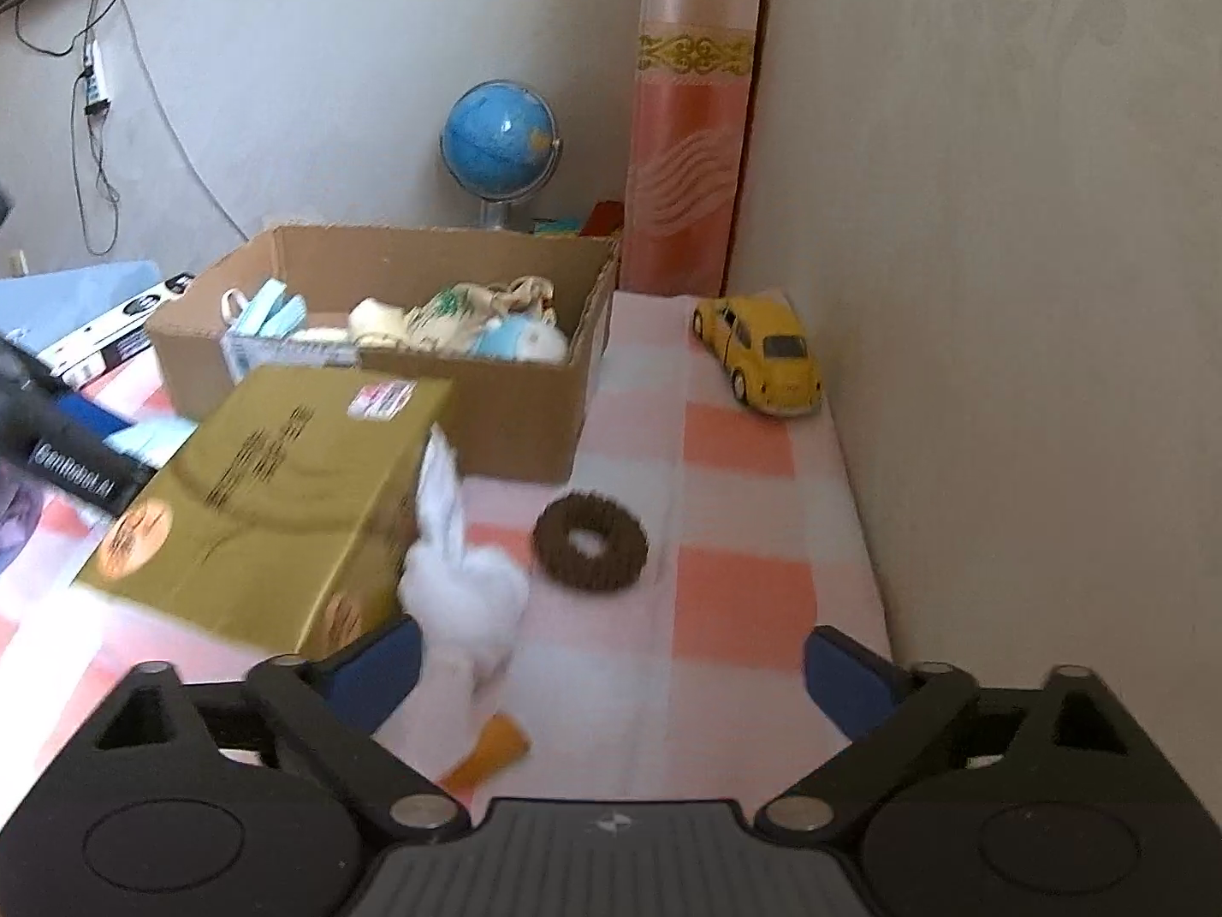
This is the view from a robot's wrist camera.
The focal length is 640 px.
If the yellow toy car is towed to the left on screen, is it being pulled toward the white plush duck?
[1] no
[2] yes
2
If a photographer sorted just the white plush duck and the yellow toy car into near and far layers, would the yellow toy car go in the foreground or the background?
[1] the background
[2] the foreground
1
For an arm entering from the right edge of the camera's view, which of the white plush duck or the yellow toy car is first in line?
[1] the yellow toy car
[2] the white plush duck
1
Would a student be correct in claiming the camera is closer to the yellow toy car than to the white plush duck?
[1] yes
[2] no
2
